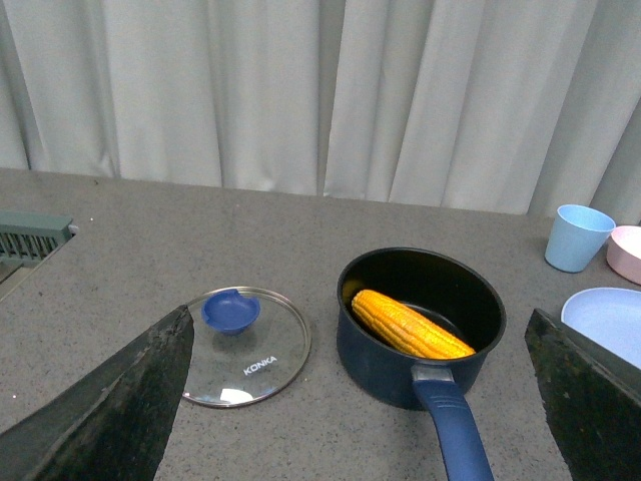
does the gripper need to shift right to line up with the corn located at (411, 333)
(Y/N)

Y

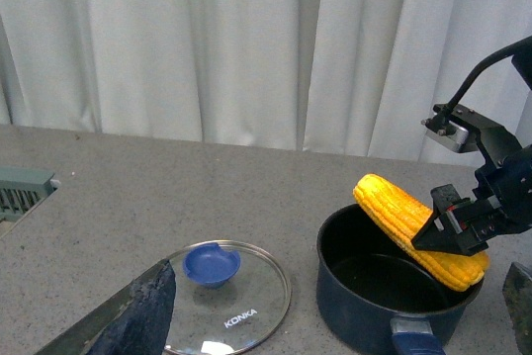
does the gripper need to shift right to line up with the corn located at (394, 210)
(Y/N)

Y

